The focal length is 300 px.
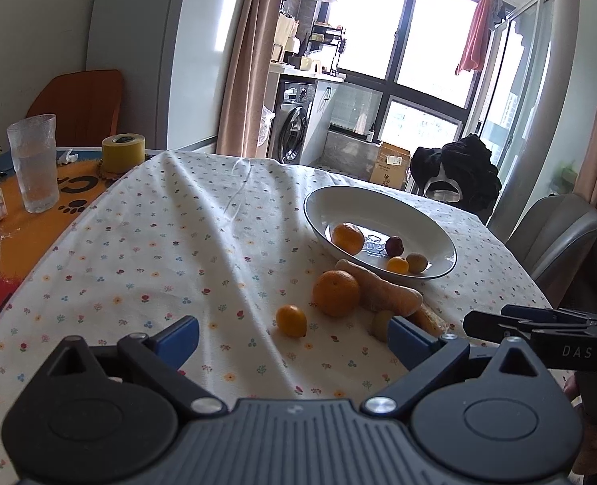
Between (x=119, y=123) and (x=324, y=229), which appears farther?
(x=119, y=123)

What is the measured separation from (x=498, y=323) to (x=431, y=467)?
18.9 centimetres

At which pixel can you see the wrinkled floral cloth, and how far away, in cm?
(177,237), 31.7 cm

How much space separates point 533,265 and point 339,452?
135.4cm

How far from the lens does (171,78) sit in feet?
2.638

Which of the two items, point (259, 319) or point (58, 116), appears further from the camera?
point (58, 116)

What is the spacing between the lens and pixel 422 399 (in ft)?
0.208

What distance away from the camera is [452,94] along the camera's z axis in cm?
229.5

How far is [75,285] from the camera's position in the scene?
219 mm

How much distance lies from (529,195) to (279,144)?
1.481 m

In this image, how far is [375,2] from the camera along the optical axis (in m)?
2.104

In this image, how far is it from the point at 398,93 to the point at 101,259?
2891 mm

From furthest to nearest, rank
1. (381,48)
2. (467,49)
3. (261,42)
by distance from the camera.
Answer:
(381,48) → (467,49) → (261,42)

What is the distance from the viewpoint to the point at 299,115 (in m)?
1.934

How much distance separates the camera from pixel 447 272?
0.305 metres

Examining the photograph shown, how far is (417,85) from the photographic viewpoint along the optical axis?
2381 millimetres

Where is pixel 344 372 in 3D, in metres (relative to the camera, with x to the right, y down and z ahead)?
(0.037, 0.104, 0.222)

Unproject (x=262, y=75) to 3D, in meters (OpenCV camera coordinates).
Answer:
(-0.158, -0.761, 1.193)
